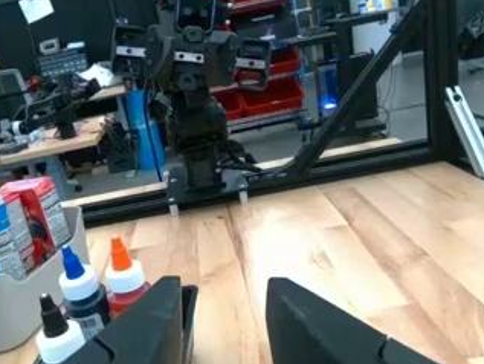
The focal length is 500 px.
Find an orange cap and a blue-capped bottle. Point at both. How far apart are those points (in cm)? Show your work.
Orange cap: at (121, 256), depth: about 36.4 cm
Blue-capped bottle: at (83, 291), depth: about 37.0 cm
Offset in the image plane: about 4.0 cm
Depth offset = 37.0 - 36.4 = 0.6 cm
Total distance = sqrt(offset in the image plane^2 + depth offset^2) = sqrt(4.0^2 + 0.6^2) = 4.0 cm
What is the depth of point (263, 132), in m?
4.91
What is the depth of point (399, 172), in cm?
73.9
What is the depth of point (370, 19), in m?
3.71
